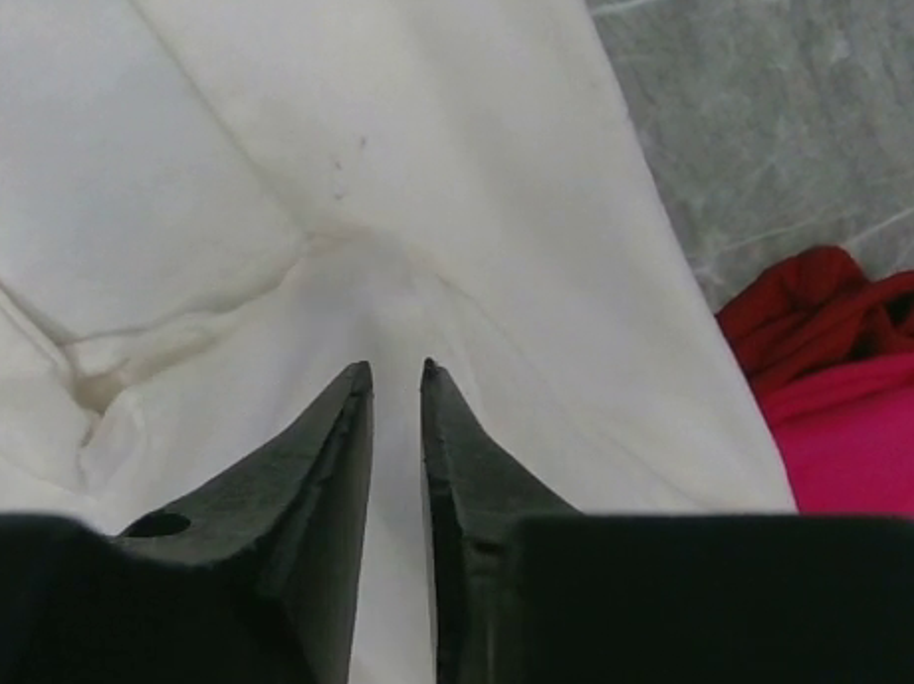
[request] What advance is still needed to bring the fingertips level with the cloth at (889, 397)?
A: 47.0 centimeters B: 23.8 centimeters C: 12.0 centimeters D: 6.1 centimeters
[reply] D
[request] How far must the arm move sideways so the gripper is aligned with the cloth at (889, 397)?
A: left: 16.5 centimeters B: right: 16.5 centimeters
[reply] B
